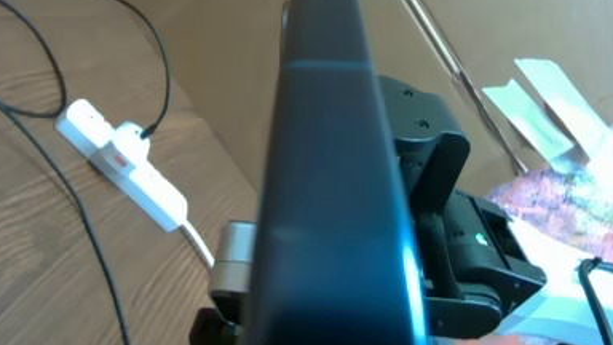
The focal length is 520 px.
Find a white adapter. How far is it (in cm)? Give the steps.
Location: (114, 147)
Opposite edges: (70, 103), (185, 210)
Apparent span = √((185 − 70)² + (210 − 103)²) = 157 px
Real span ≈ 20.1 cm
Depth = focal length × real span ÷ apparent span = 520 × 20.1 ÷ 157 = 66.6 cm
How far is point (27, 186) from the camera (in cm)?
53.2
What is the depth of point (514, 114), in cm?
90.7
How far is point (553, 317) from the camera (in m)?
0.31
